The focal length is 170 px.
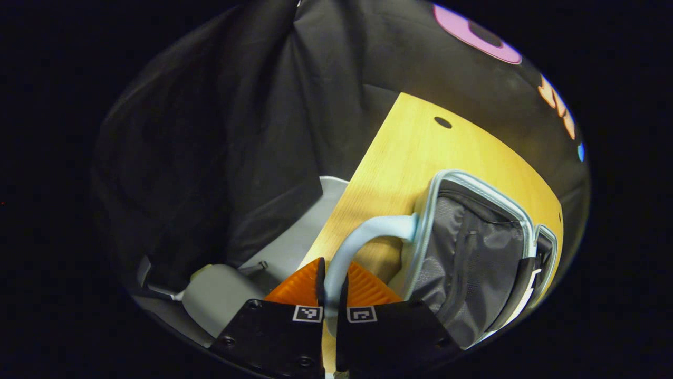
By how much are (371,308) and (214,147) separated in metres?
0.507

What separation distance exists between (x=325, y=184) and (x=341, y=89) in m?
0.605

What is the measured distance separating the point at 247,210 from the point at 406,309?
0.655 meters

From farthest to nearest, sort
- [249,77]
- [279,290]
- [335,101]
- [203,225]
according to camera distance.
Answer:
[335,101], [203,225], [249,77], [279,290]

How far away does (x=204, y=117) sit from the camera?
287mm

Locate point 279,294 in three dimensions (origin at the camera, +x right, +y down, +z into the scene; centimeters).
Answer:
(-3.4, 7.2, 7.9)

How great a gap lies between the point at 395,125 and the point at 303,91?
1.289 feet

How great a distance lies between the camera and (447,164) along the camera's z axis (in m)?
0.271

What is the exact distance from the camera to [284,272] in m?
0.727

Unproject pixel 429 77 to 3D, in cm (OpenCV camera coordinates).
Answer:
(28.5, -39.0, 34.7)

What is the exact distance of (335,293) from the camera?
0.297 feet

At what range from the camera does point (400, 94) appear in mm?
437

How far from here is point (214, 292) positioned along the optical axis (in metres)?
0.255

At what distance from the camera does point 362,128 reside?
0.643 m

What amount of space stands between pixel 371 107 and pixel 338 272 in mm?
622

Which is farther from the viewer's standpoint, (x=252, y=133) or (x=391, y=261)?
(x=252, y=133)

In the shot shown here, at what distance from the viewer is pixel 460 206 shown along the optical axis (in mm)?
188

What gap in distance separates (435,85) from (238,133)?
62.9 cm

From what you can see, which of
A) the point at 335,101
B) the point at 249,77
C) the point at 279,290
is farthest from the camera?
the point at 335,101

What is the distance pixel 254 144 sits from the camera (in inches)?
19.22

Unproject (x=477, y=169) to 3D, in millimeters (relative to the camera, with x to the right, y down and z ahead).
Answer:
(310, -53, 274)

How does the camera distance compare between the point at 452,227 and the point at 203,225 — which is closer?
the point at 452,227
